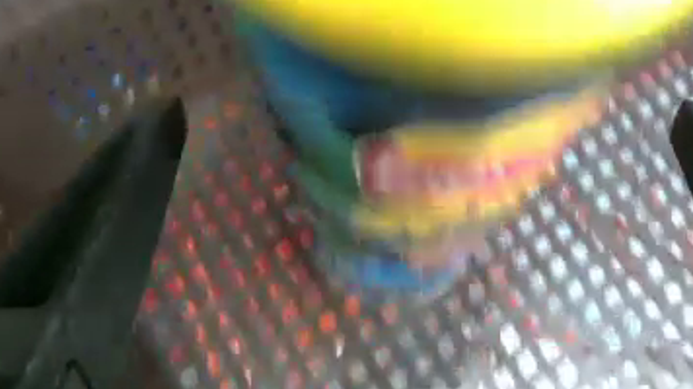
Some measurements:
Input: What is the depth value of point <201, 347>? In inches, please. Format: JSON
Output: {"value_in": 10.2}
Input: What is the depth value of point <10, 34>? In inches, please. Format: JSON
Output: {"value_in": 8.3}
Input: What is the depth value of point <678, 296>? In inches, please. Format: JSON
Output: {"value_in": 10.1}
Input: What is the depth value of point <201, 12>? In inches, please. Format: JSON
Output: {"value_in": 9.2}
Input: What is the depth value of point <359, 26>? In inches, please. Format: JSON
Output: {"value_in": 3.0}
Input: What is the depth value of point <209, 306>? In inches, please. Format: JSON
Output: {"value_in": 10.3}
